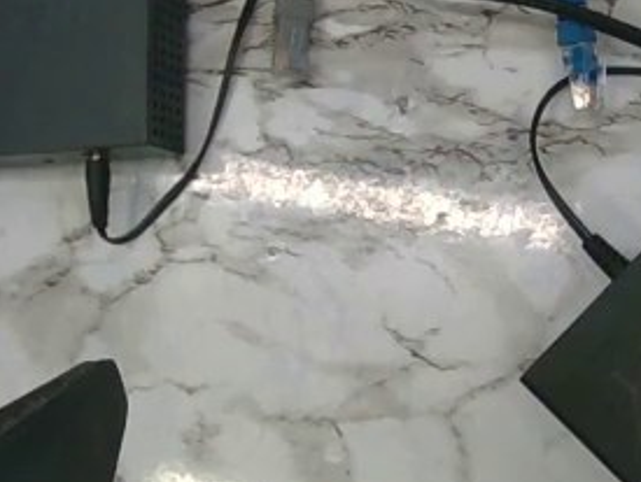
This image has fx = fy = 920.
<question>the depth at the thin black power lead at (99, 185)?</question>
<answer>0.344 meters</answer>
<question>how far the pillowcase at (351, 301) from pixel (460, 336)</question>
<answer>Not found</answer>
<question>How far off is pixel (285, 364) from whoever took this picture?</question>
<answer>0.328 meters</answer>
